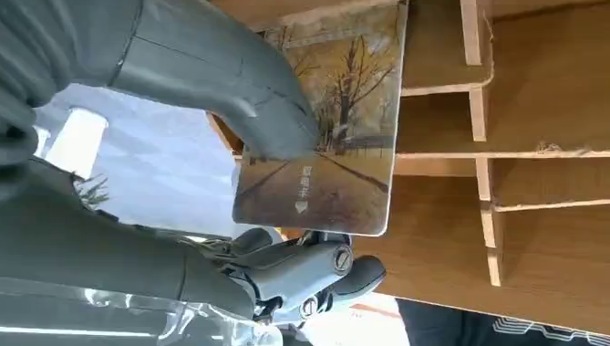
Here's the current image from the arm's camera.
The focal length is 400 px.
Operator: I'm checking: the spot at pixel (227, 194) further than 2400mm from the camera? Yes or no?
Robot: Yes
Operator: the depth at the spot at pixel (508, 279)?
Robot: 190mm, roughly.
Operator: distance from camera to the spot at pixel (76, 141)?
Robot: I'd say 2529mm.
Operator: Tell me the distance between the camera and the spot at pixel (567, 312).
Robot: Looks like 173mm.
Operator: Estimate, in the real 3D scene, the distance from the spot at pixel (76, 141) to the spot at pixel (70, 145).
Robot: It's about 39mm.
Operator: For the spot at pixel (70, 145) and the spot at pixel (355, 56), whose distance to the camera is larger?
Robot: The spot at pixel (70, 145) is farther.
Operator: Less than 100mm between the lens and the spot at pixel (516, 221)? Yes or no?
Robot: No
